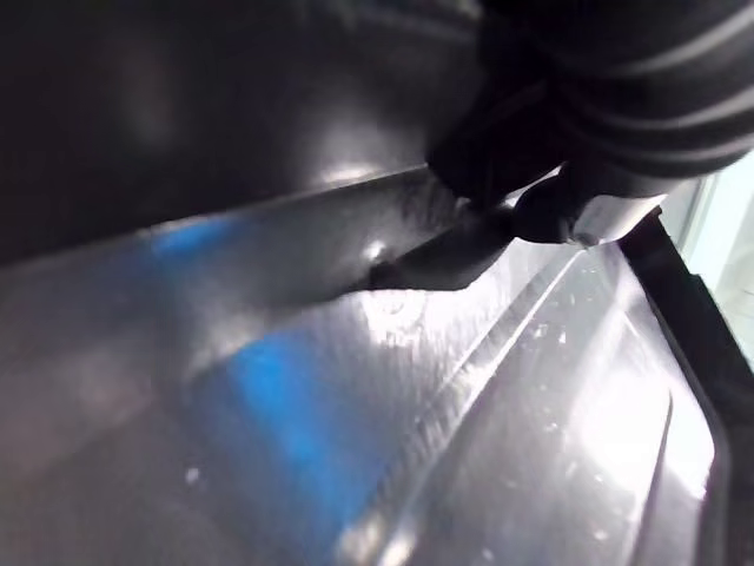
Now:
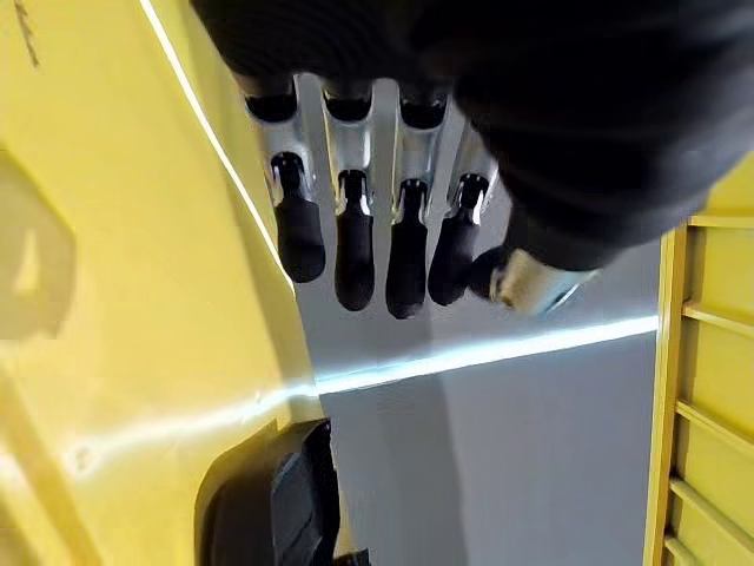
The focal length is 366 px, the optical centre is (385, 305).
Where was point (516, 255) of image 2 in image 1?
on the gripper
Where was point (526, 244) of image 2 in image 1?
on the gripper
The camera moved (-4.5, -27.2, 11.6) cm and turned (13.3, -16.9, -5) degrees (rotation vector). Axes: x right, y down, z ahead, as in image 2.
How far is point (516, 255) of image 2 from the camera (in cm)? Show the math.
Match in image 1: it moves with the camera, so can't triangulate
Depth ≈ 8.3 cm
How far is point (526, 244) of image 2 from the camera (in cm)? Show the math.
Match in image 1: it moves with the camera, so can't triangulate
Depth ≈ 7.8 cm
